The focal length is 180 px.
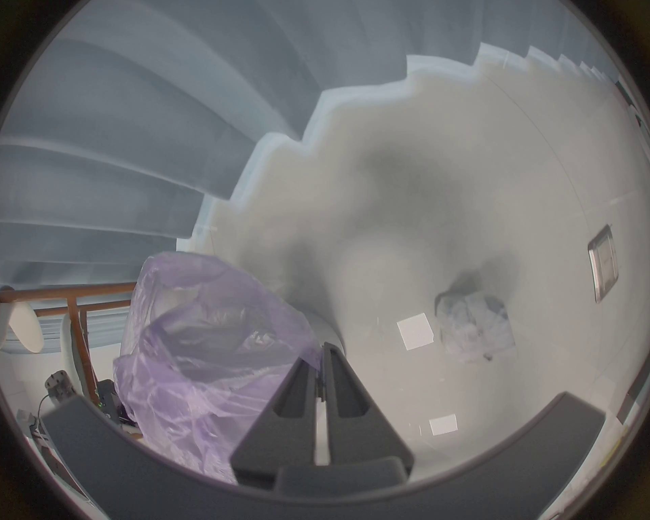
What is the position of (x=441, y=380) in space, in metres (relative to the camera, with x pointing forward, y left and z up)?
(0.212, -0.187, -0.191)

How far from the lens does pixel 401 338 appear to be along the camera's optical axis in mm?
245

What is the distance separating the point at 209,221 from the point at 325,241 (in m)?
0.38

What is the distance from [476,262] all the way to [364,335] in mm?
206

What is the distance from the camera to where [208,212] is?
45.0cm

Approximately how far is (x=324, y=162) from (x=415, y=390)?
0.43 metres

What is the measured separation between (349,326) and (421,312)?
118mm

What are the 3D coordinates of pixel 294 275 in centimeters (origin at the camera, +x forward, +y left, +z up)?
(32.4, 5.7, -2.9)

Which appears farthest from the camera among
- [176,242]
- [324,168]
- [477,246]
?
[176,242]

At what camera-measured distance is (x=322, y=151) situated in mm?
301

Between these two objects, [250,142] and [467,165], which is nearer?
[467,165]

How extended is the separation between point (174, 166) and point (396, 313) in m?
0.45

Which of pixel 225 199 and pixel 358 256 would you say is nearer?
pixel 358 256

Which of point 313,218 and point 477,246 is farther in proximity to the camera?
point 313,218

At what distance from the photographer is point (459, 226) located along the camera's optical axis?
21.4 centimetres

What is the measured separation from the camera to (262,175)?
36.0cm

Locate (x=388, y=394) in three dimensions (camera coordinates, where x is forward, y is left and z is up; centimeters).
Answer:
(24.6, -11.0, -23.3)

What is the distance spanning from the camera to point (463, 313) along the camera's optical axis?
0.18 meters

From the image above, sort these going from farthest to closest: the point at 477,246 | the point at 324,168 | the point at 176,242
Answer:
the point at 176,242 > the point at 324,168 > the point at 477,246

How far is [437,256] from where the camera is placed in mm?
227

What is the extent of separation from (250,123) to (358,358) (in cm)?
45.7

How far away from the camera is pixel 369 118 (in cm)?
26.3

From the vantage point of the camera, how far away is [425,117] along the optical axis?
0.736 feet
